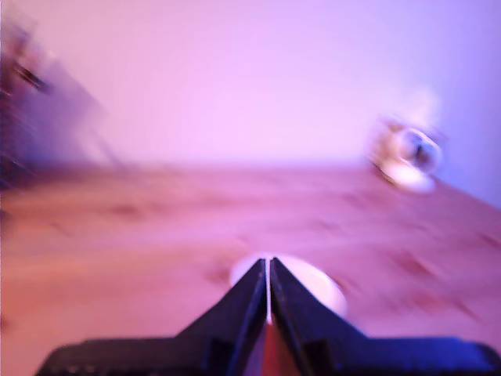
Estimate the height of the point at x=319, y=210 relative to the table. 0 mm.
